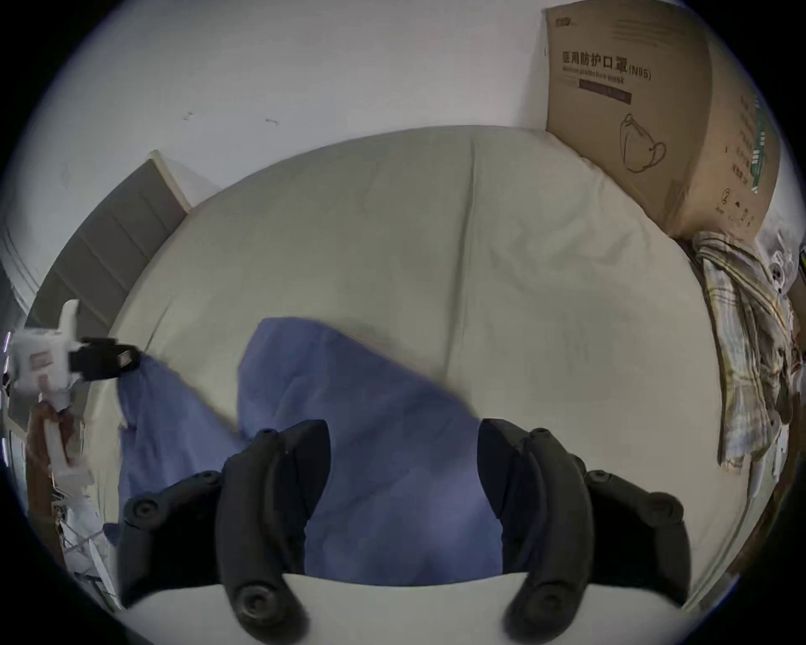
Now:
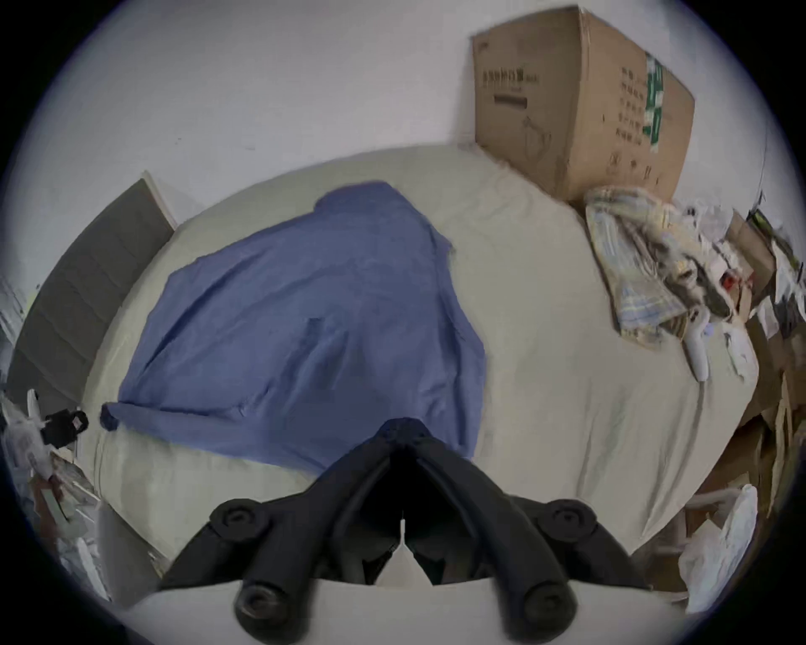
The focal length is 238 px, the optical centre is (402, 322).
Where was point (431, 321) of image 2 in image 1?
hidden
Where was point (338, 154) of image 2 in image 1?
[381, 132]
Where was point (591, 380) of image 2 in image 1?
out of view
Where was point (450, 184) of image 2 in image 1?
[546, 190]
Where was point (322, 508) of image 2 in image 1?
on the gripper
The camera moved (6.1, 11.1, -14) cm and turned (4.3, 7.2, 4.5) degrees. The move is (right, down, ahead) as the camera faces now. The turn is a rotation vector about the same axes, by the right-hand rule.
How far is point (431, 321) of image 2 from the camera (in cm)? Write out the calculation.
Same point in image 1: hidden, so can't triangulate
Estimated depth ≈ 25.3 cm
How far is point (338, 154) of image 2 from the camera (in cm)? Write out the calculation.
Same point in image 1: (381, 132)
Lens distortion: too large to triangulate
Estimated depth ≈ 78.1 cm
